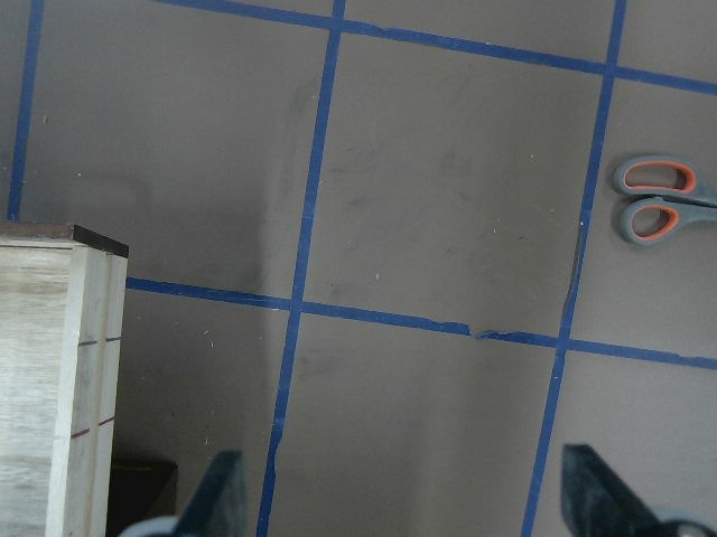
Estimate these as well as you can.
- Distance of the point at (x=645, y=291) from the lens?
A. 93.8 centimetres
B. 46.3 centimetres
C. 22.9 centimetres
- B.
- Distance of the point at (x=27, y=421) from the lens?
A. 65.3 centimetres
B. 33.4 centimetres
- B.
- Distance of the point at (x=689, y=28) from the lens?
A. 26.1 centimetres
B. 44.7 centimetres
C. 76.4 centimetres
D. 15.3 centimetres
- B.
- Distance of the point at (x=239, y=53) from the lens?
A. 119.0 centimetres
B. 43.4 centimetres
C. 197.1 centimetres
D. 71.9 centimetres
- B.
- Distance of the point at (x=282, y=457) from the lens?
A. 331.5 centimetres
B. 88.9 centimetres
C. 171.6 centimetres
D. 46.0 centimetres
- D.
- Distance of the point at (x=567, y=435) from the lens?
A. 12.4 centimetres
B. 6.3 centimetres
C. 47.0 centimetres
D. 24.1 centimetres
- C.
